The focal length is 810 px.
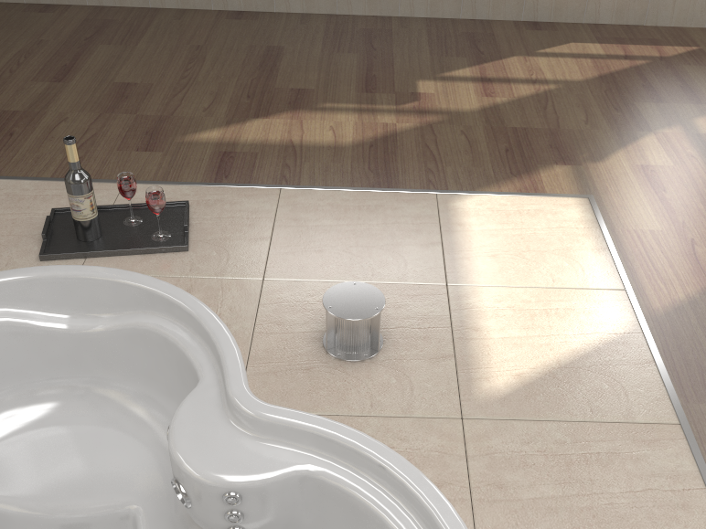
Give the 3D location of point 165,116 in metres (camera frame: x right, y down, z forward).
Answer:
(-0.69, -0.55, 3.02)

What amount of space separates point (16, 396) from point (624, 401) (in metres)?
1.63

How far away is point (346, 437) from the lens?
172 centimetres

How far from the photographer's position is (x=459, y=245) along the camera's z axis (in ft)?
7.76

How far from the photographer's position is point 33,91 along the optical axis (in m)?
3.18

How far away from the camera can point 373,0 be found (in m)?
3.96

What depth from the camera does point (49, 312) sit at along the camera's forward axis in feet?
7.36

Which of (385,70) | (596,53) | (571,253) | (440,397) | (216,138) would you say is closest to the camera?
(440,397)

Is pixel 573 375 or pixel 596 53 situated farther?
pixel 596 53

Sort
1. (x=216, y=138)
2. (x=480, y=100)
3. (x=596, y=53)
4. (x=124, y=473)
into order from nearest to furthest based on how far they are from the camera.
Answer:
(x=124, y=473) < (x=216, y=138) < (x=480, y=100) < (x=596, y=53)

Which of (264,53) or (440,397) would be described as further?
(264,53)

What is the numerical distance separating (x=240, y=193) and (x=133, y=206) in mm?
332

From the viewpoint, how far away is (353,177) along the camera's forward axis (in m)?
2.68

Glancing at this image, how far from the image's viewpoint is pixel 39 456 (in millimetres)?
2198

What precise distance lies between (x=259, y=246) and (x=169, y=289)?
1.04 ft

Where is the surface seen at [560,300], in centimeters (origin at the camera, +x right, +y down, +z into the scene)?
(56, 10, 216)

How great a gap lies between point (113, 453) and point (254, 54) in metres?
1.97

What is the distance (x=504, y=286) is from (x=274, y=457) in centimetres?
82

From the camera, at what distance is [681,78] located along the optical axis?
345 cm

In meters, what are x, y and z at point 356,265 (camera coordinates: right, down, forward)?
(0.01, 0.00, 2.27)

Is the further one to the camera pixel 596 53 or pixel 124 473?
pixel 596 53

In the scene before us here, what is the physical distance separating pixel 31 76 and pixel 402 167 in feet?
5.28

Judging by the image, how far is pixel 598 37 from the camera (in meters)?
3.84
